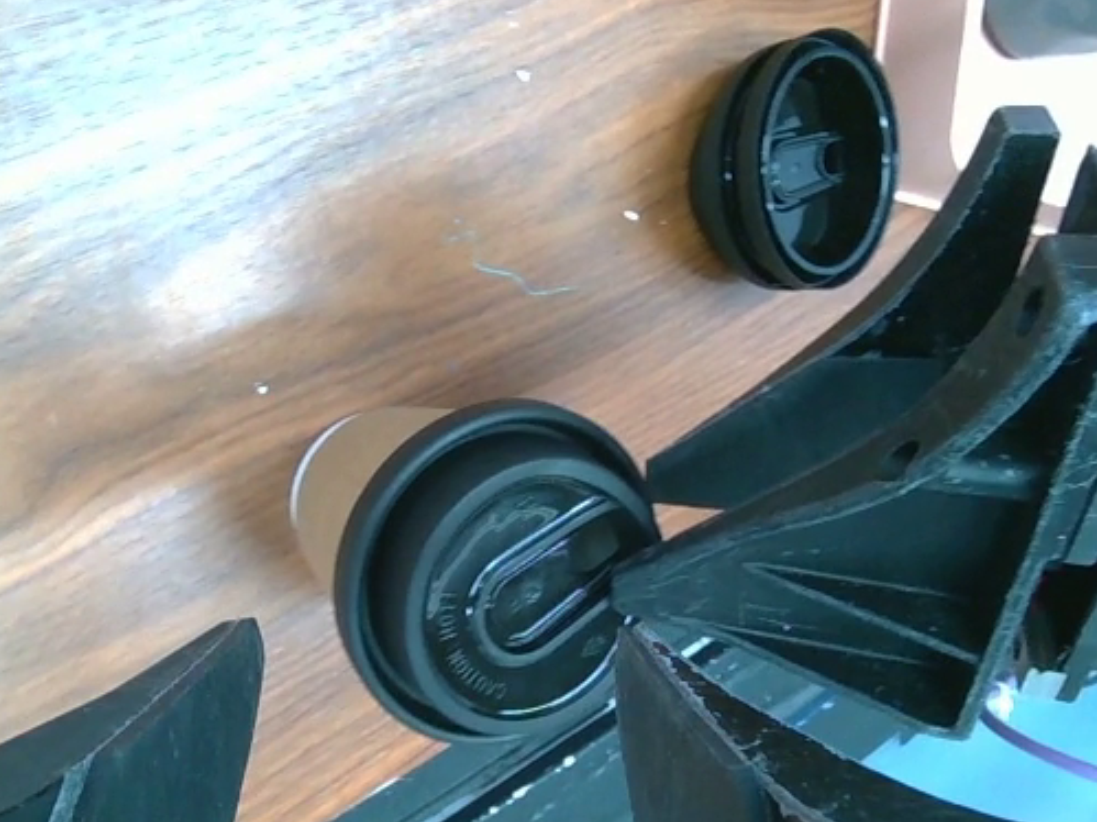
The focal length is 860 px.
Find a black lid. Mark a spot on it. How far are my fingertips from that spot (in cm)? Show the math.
Where the fingertips would meet: pixel (434, 636), depth ≈ 14.8 cm
Black lid: pixel (792, 174), depth ≈ 32.5 cm
Forward = object depth - fingertip depth = 32.5 - 14.8 = 17.7 cm
Right of the fingertips ≈ 12.7 cm
Down from the fingertips ≈ -14.7 cm
Straight-line distance = √(forward² + right² + down²) = √(17.7² + 12.7² + (-14.7)²) = 26.3 cm
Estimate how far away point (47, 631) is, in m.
0.254
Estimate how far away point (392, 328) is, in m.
0.285
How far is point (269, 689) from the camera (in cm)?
29.2
